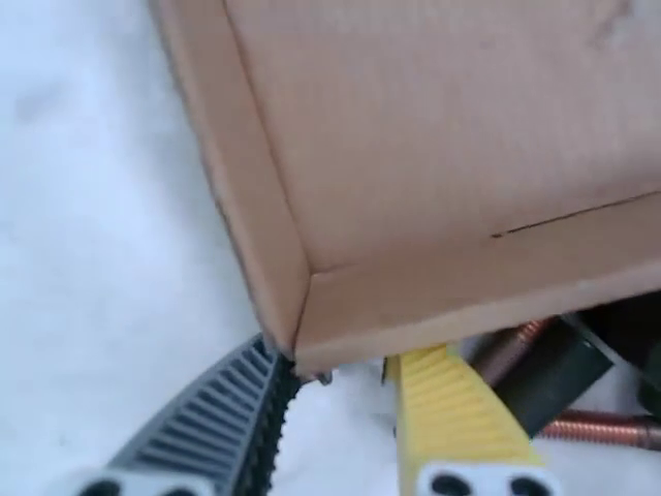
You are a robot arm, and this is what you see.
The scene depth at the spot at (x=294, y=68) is 4.4 in.
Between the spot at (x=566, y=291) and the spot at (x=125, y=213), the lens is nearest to the spot at (x=566, y=291).
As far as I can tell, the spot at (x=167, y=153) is 4.7 in from the camera.
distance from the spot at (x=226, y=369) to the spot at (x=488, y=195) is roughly 3.0 in
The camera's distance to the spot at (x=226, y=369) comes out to 4.0 in.
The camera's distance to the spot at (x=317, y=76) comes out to 4.4 in.
